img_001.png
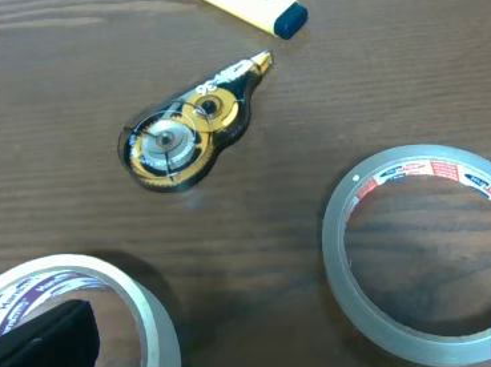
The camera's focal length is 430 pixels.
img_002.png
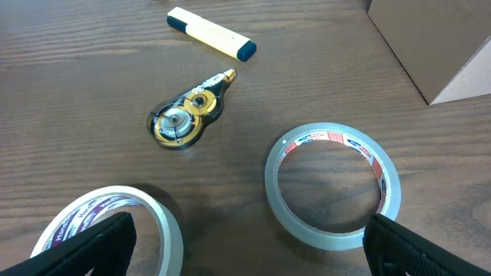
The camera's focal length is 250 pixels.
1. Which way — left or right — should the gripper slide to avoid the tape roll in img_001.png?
left
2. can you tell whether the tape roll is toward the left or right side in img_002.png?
right
